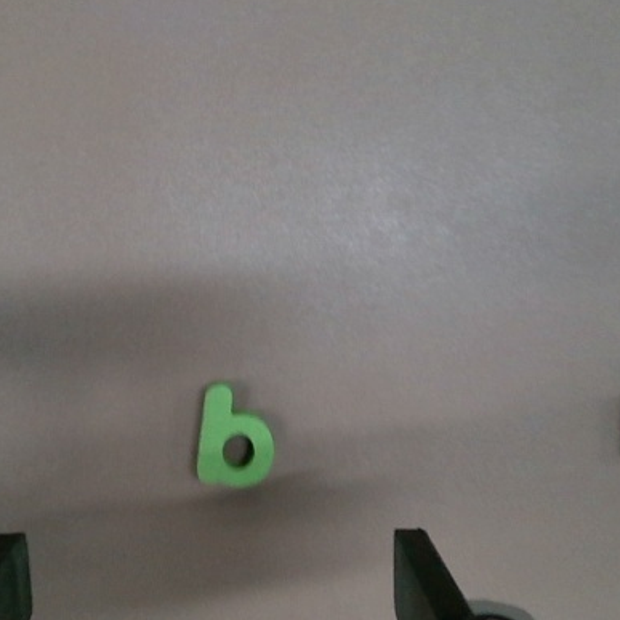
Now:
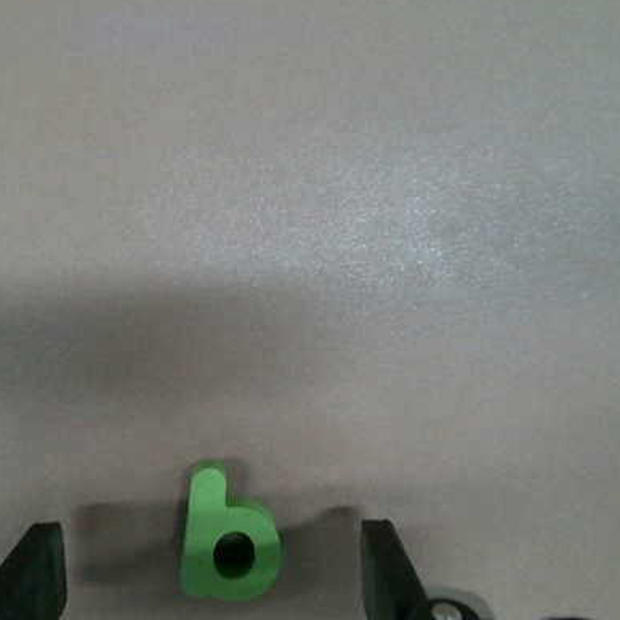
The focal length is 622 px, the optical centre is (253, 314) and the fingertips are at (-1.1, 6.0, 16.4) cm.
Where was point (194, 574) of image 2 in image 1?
[207, 466]
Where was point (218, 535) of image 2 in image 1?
[226, 435]
